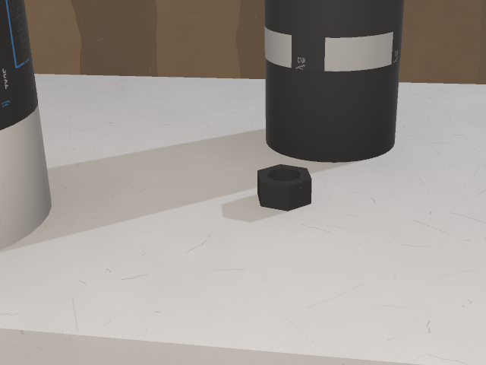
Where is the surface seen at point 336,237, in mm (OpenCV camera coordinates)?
(32, 19, 241)

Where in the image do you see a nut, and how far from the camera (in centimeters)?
(284, 190), 25.8 centimeters

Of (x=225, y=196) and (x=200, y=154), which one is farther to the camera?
(x=200, y=154)

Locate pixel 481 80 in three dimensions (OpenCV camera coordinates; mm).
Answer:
(243, -104, 725)

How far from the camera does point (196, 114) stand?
14.74 inches

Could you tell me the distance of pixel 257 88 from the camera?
1.376 feet

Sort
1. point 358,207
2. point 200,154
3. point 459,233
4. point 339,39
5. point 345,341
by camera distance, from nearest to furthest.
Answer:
point 345,341, point 459,233, point 358,207, point 339,39, point 200,154

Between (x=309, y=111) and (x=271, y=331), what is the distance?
13.1cm

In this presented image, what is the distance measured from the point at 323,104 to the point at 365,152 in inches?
1.16

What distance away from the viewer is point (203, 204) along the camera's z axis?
26.8 centimetres

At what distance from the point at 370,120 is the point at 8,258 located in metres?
0.16

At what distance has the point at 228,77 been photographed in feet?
2.40

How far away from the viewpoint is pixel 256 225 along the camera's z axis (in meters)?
0.25

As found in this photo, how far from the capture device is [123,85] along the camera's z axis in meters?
0.43

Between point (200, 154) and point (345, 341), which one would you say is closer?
point (345, 341)

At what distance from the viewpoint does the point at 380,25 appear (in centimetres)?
28.8

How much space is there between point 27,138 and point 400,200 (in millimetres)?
137

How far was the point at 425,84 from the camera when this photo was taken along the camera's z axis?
16.58 inches
